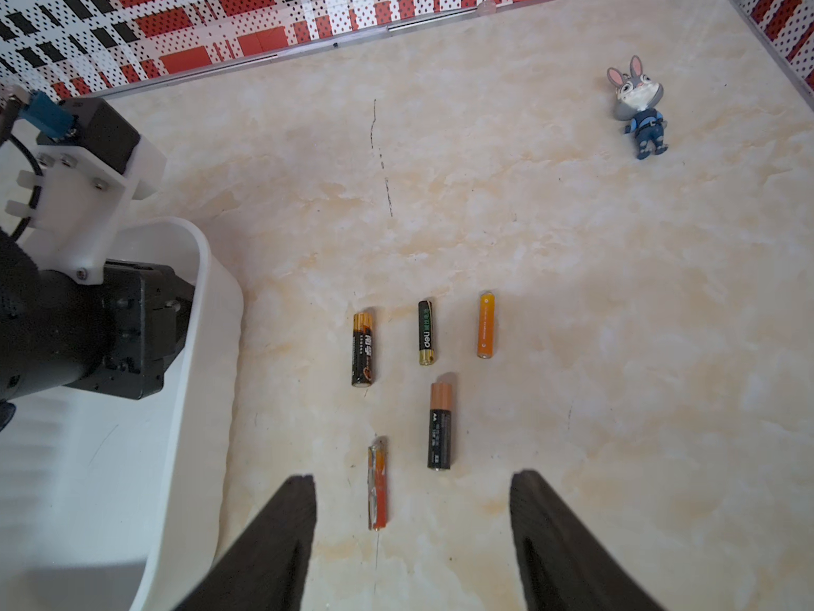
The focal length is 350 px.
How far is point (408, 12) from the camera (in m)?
0.455
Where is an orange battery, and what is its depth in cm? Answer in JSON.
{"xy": [486, 303], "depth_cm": 25.4}
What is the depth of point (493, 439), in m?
0.226
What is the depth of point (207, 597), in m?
0.060
